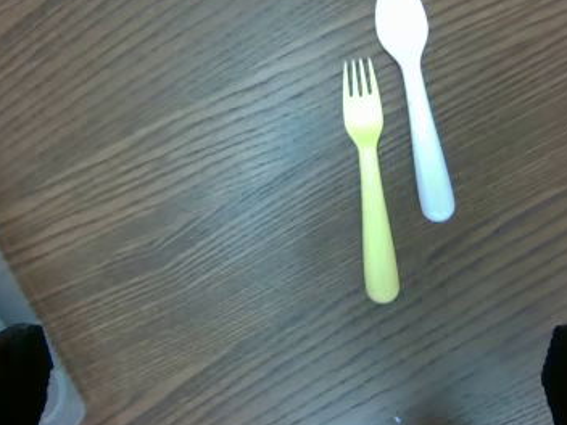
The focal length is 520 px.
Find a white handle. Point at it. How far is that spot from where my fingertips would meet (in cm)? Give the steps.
Where the fingertips would meet: pixel (287, 355), depth ~ 9.5 cm
White handle: pixel (430, 165), depth ~ 34.2 cm
Forward = object depth - fingertip depth = 34.2 - 9.5 = 24.7 cm
Right of the fingertips ~ 9.3 cm
Down from the fingertips ~ -3.4 cm
Distance = sqrt(forward**2 + right**2 + down**2) = sqrt(24.7**2 + 9.3**2 + (-3.4)**2) = 26.6 cm
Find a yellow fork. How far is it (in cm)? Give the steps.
Position in the image: (363, 107)
Opposite edges: (356, 62), (387, 301)
Size in the image = sqrt((387 - 356)**2 + (301 - 62)**2) = 241 px
Physical size ~ 16.2 cm
Depth = focal length * physical size / size in the image = 520 * 16.2 / 241 = 35.0 cm
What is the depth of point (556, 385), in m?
0.092
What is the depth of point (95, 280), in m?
0.371
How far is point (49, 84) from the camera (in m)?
0.372
